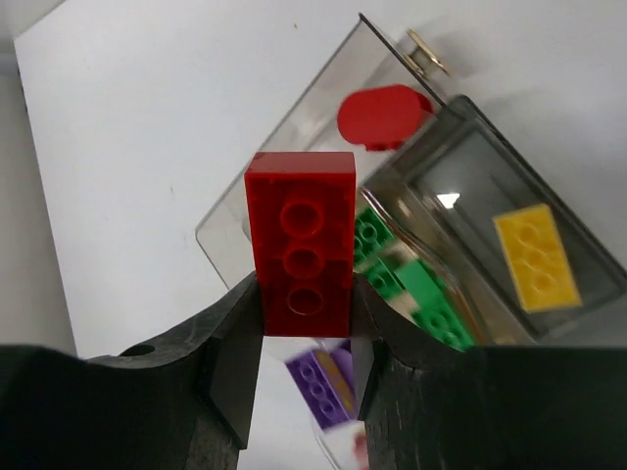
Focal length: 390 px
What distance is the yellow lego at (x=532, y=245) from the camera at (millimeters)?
Approximately 237 millimeters

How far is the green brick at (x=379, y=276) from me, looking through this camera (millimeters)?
Approximately 295 millimeters

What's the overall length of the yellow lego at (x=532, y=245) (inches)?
Approximately 2.5 inches

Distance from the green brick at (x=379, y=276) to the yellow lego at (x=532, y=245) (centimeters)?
Approximately 10.8 centimeters

